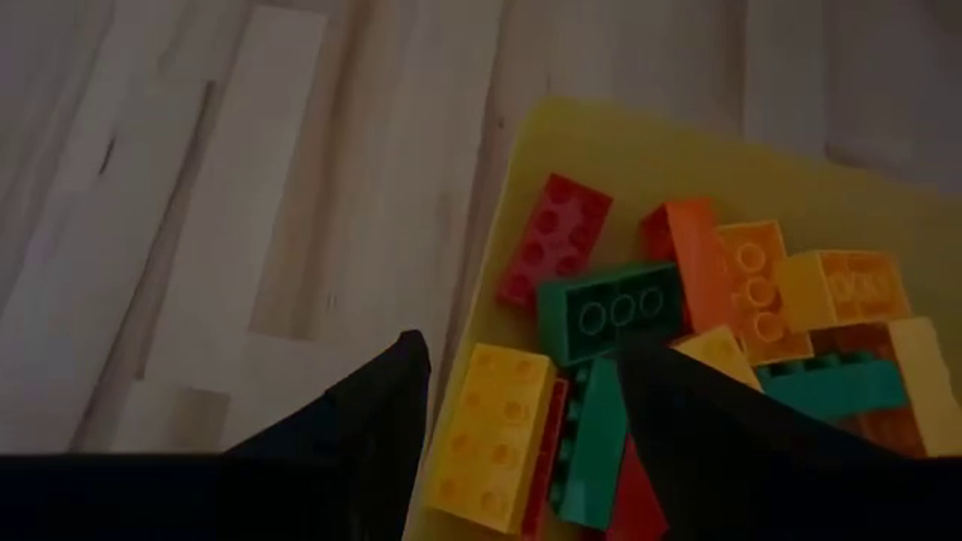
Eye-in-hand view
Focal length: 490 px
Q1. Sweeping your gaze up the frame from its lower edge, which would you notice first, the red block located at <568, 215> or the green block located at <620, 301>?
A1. the green block

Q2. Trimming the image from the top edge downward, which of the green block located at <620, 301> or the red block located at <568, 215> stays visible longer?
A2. the green block

